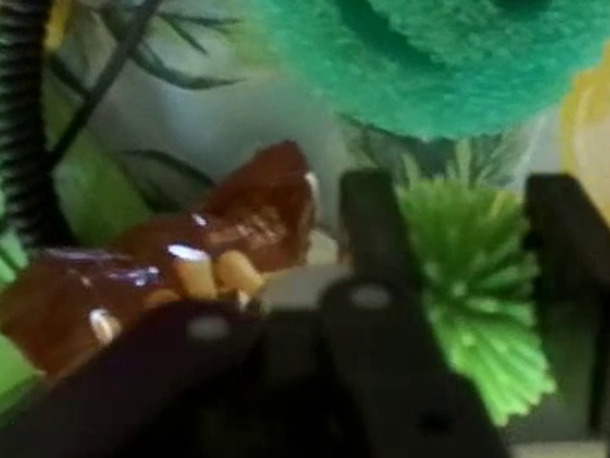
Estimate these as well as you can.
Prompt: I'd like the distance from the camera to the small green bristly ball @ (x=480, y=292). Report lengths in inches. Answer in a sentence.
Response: The distance between the lens and the small green bristly ball @ (x=480, y=292) is 6 in.

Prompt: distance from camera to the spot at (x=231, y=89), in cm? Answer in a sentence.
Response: In camera coordinates, the spot at (x=231, y=89) has a depth of 33 cm.

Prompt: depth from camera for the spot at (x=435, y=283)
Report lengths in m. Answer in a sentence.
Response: The z-distance from the camera to the spot at (x=435, y=283) is 0.17 m.

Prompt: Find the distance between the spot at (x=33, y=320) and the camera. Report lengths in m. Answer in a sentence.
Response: The spot at (x=33, y=320) lies at roughly 0.33 m from the camera.

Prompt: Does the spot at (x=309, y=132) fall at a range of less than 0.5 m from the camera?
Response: yes

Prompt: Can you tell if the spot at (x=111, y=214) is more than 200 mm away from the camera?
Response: yes

